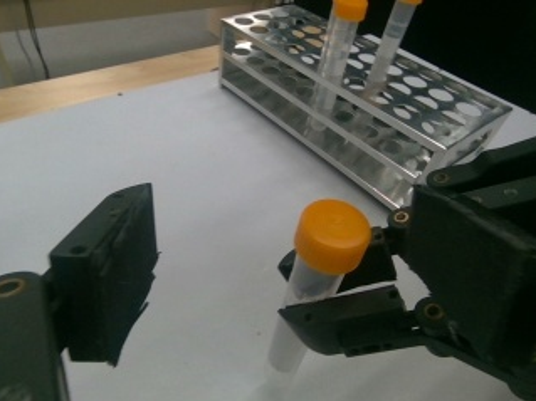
- Work out the camera-relative left/right, up/down and forward/back move that takes the orange cap at <333, 232> to the spot where the metal grid rack at <400, 133> is.
- Right by 9.0 cm; up by 5.9 cm; forward by 16.3 cm.
- Would the orange cap at <333, 232> be narrow enough for fingers opened to 5 cm? Return a boolean.
- True
